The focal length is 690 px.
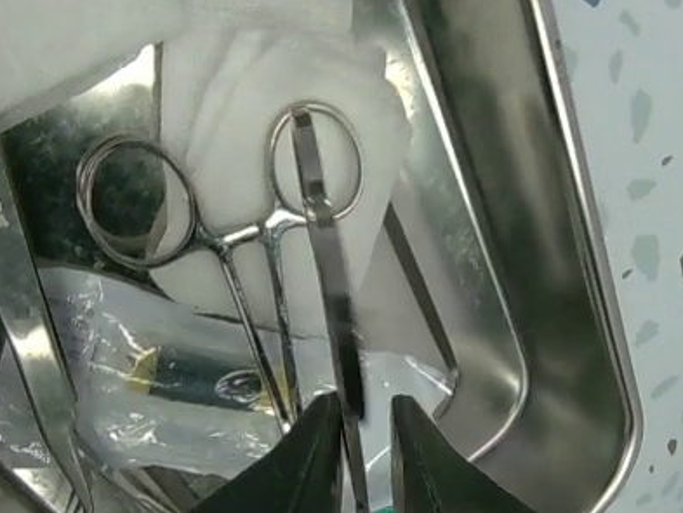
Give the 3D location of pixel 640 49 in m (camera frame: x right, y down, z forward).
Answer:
(0.095, -0.066, 0.220)

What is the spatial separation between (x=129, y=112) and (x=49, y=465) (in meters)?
0.087

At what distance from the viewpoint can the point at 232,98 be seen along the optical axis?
0.498 feet

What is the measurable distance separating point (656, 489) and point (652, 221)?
5.44 inches

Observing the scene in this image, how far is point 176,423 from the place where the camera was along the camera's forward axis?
172 mm

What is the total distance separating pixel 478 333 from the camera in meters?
0.223

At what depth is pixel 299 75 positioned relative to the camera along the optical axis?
157 mm

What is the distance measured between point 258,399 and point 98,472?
0.044m

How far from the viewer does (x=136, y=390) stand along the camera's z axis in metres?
0.166

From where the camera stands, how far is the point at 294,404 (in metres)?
0.178

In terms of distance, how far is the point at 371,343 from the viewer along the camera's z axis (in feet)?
0.665

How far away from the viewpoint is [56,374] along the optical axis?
15.5 centimetres

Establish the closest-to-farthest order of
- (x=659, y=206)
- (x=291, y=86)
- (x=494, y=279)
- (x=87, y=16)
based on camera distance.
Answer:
(x=87, y=16) < (x=291, y=86) < (x=494, y=279) < (x=659, y=206)

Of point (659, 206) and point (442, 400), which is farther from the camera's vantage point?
point (659, 206)

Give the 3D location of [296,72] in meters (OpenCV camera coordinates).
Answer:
(-0.010, -0.040, 0.157)

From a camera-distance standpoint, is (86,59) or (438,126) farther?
(438,126)

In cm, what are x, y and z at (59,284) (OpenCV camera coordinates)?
(-6.3, 0.6, 15.5)

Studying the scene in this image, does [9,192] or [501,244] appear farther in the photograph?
[501,244]

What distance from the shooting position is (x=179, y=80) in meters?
0.149

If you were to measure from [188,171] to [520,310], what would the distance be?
11.9cm

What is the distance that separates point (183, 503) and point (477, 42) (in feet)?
0.475

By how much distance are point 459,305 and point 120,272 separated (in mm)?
105

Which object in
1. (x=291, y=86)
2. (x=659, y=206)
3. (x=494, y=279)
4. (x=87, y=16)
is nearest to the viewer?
(x=87, y=16)
